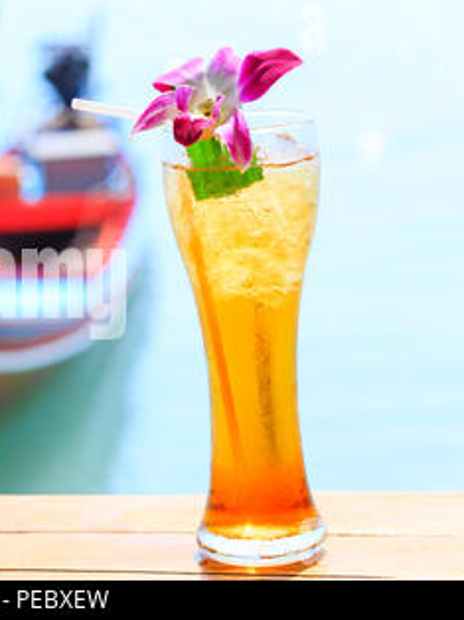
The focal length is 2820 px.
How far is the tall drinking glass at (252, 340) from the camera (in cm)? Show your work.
Opposite edges: (255, 111), (261, 571)
Real size ≈ 22.1 cm
Apparent size = sqrt((261 - 255)^2 + (571 - 111)^2) = 460 px
Distance from the camera = focal length * real size / apparent size = 2820 * 22.1 / 460 = 135.5 cm
